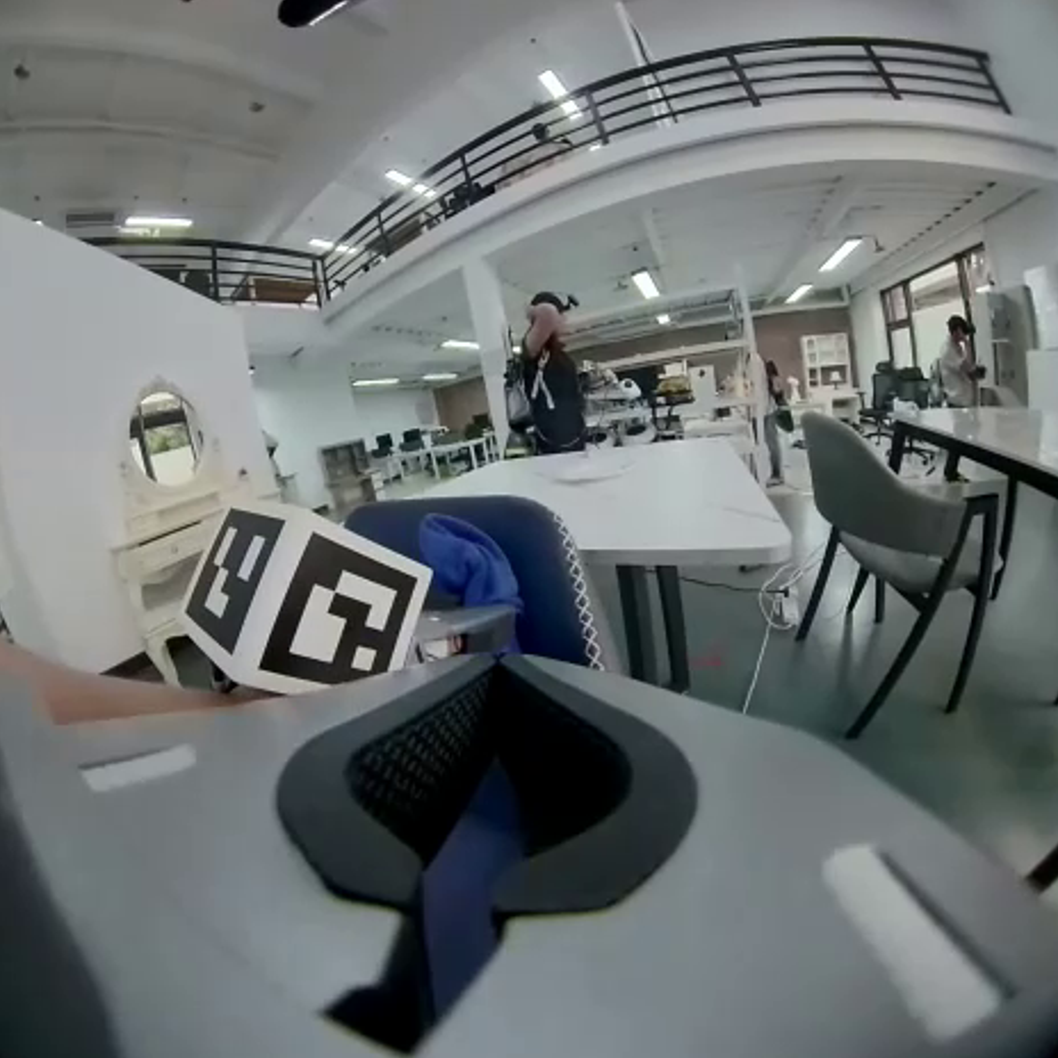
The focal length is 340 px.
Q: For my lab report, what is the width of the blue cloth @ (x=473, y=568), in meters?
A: ~0.053 meters
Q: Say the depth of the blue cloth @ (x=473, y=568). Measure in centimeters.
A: ~25.9 centimeters
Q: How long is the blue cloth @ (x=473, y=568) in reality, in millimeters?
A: ~99 millimeters
